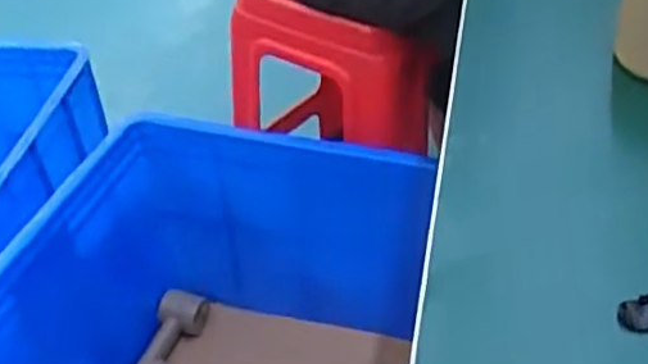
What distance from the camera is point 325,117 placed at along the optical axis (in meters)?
1.369

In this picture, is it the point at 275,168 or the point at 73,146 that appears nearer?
the point at 275,168

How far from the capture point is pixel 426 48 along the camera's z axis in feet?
2.900

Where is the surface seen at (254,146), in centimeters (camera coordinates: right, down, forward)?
(-8.1, -4.1, 94.5)

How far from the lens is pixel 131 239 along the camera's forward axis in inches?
40.51

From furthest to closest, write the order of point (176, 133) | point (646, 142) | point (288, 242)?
1. point (288, 242)
2. point (176, 133)
3. point (646, 142)

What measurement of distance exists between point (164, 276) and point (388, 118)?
1.191 feet

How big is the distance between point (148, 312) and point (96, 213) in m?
0.174

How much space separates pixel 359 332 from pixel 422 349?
865 millimetres

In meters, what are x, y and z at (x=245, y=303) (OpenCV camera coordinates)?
(-0.109, 0.170, 1.124)

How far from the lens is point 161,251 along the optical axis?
3.502ft

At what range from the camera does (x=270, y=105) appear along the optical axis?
130.8cm

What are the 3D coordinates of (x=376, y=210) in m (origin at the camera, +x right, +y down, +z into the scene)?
(0.065, 0.036, 0.990)

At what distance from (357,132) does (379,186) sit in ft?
0.424

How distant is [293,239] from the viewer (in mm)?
1048

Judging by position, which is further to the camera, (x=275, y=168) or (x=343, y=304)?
(x=343, y=304)

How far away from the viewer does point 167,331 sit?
3.573 feet

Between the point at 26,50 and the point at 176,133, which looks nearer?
the point at 176,133

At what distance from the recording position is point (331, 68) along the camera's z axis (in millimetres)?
967

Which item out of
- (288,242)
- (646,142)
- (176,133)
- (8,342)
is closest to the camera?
(646,142)

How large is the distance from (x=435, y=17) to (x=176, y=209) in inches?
16.71

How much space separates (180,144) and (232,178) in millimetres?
78

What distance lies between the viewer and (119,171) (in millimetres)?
979
